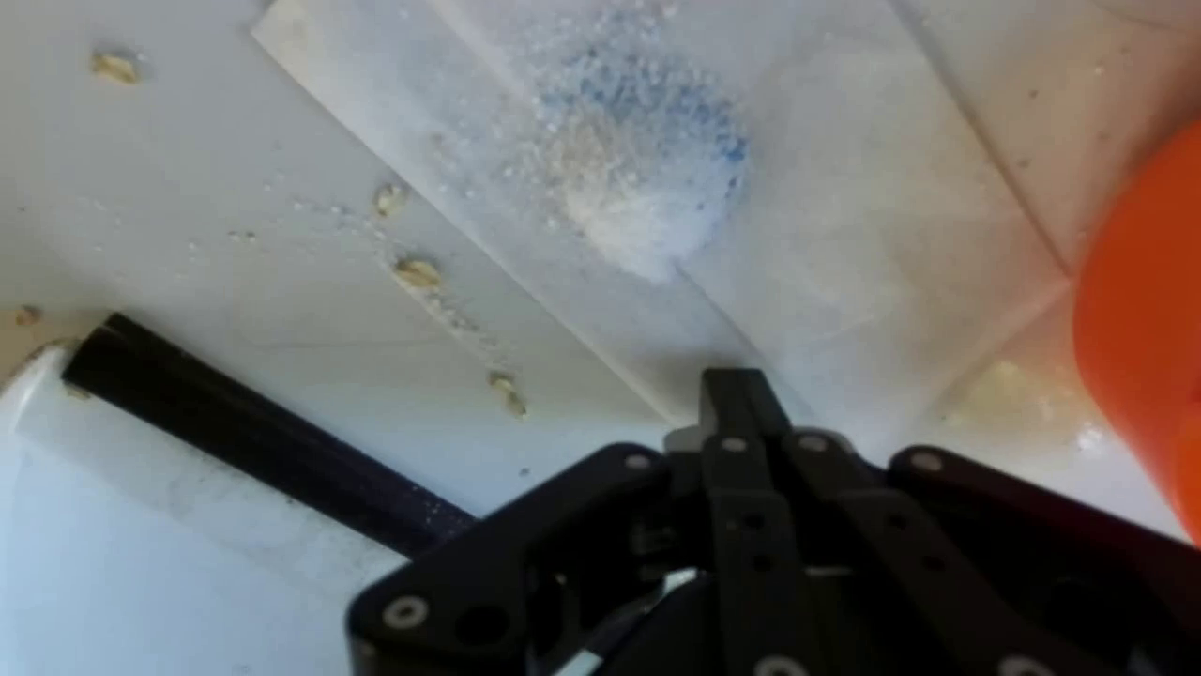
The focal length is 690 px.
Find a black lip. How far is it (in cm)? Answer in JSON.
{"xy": [264, 437], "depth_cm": 17.1}
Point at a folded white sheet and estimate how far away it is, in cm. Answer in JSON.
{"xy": [845, 272], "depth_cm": 16.5}
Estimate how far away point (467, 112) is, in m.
0.144
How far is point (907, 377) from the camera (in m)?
0.179
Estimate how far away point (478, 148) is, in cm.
14.8
